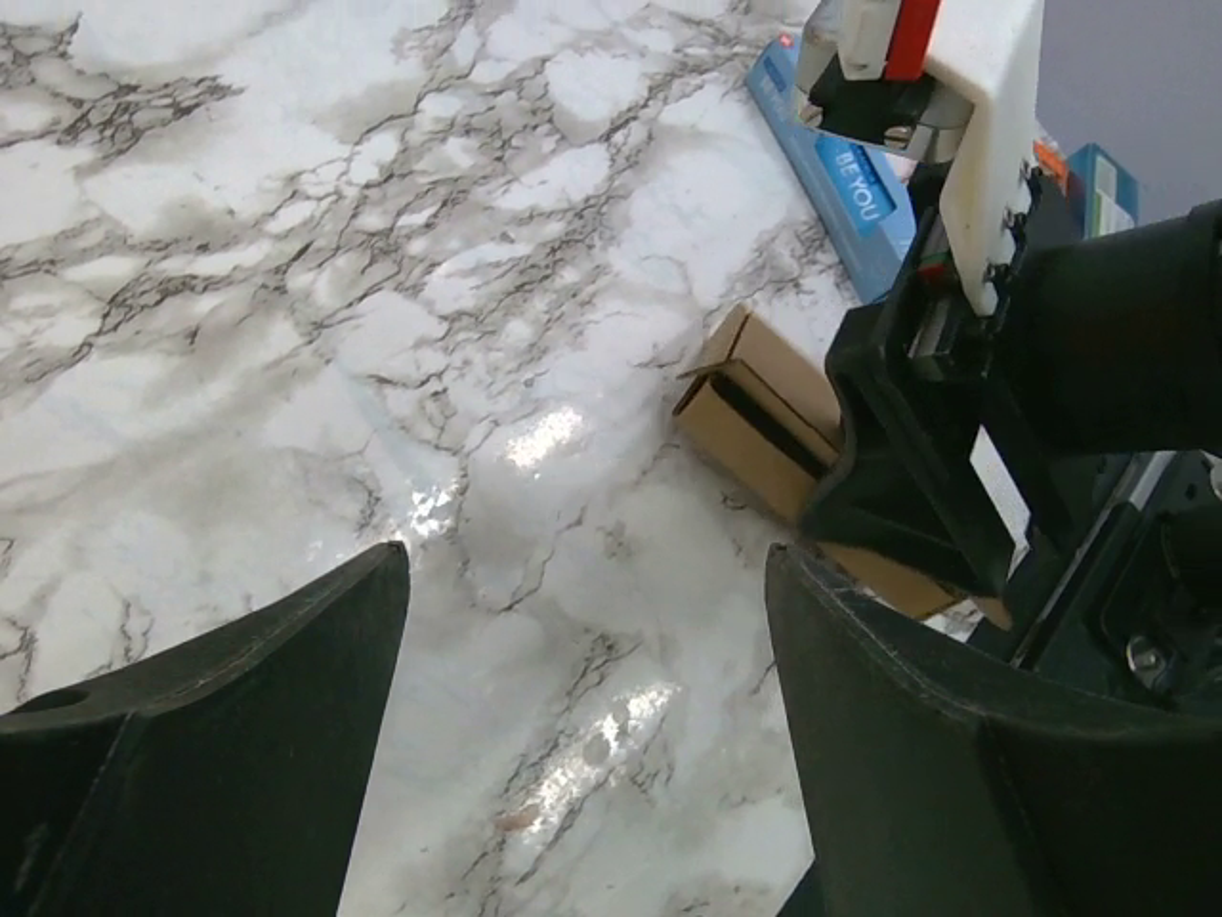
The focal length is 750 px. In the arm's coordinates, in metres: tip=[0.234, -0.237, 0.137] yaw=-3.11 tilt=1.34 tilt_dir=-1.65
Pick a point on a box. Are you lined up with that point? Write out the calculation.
Box: at (757, 409)
Going straight down, the gripper lands at: (449, 667)
Error right in the image ~ 0.095 m
Error up in the image ~ 0.091 m
Image right, in the arm's axes = (cos(yaw), sin(yaw)) = (cos(-3.11), sin(-3.11)) = (-1.000, -0.032)
Image up, in the arm's axes = (-sin(yaw), cos(yaw)) = (0.032, -1.000)
Move = error right * image right + error up * image up = 0.095 * (-1.000, -0.032) + 0.091 * (0.032, -1.000) = (-0.092, -0.094) m
Target = tip + move = (0.234, -0.237) + (-0.092, -0.094) = (0.142, -0.331) m
Distance to move = sqrt((-0.092)**2 + (-0.094)**2) = 0.132 m
Lined up (within 0.02 m)? 0.132 >= 0.02, so no
